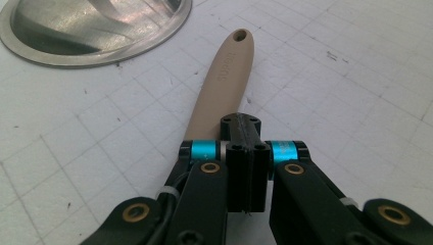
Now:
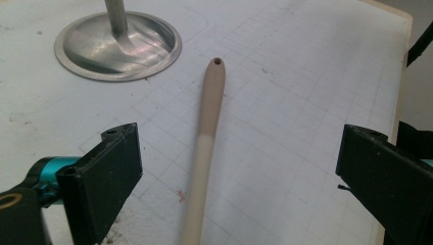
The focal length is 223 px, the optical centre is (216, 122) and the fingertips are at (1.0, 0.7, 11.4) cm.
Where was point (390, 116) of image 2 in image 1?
out of view
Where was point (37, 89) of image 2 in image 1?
out of view
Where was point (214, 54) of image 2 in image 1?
[242, 24]
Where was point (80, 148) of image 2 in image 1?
out of view
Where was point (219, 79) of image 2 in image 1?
[236, 67]
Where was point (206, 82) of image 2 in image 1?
[212, 72]
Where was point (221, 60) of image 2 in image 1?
[247, 34]
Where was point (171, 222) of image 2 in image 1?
out of view
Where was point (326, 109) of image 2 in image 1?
out of view
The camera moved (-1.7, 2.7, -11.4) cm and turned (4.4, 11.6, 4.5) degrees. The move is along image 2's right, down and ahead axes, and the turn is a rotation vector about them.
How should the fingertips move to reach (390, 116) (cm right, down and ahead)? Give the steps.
Same point in image 1: out of view, so can't triangulate
Estimated depth ≈ 26.8 cm
Right of the camera ≈ 21.2 cm
Down from the camera ≈ -0.7 cm
Offset = (right, down, depth) - fingertips = (21.2, -0.7, 26.8) - (1.0, 0.7, 11.4) = (20.2, -1.4, 15.4) cm
Would the fingertips close on that exact spot? no
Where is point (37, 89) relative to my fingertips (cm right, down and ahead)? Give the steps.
Same point in image 1: out of view, so can't triangulate
Estimated depth ≈ 21.6 cm
Right of the camera ≈ -17.6 cm
Down from the camera ≈ -3.3 cm
Offset = (right, down, depth) - fingertips = (-17.6, -3.3, 21.6) - (1.0, 0.7, 11.4) = (-18.6, -4.0, 10.2) cm
Would the fingertips close on that exact spot? no
